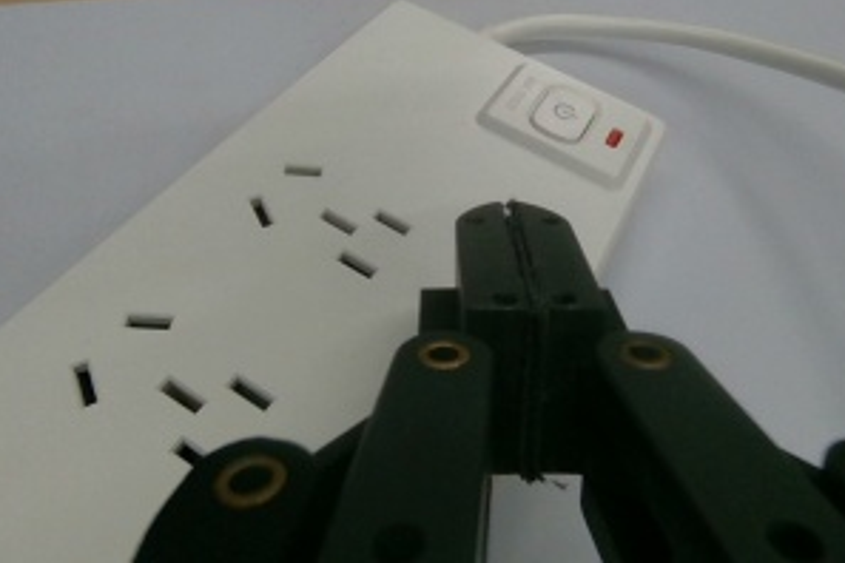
**what depth is the white switch @ 561,115 at
Answer in cm. A rough figure will do. Just the number.**
15

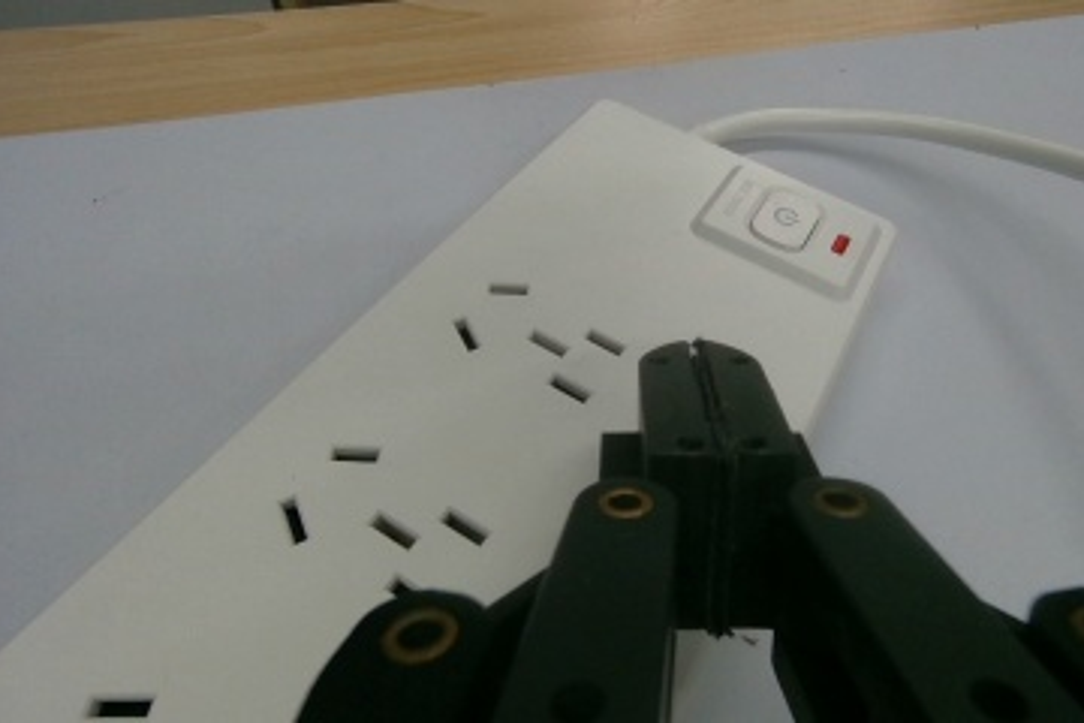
**what depth is the white switch @ 787,218 at
Answer in cm. A rough figure will do. Just the number.**
15

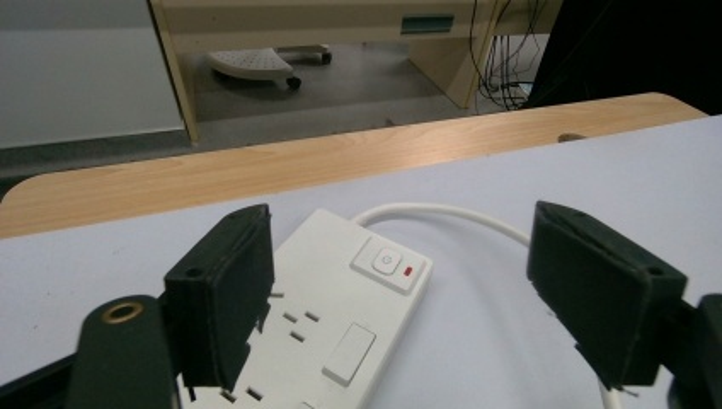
**what depth is the power strip @ 351,276 at
Answer in cm. A rough figure will do. Just the number.**
21

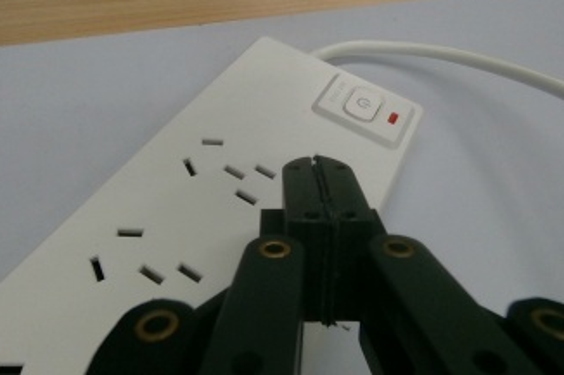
**what depth is the power strip @ 151,241 at
Answer in cm. A rough figure will do. Just the number.**
12

